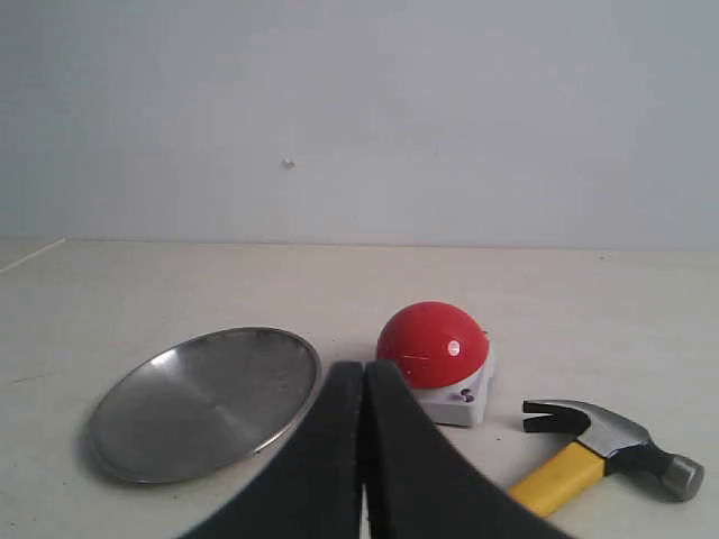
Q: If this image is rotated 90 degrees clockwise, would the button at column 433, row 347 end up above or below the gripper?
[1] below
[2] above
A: 1
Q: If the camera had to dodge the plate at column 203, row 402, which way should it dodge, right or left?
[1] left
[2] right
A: 2
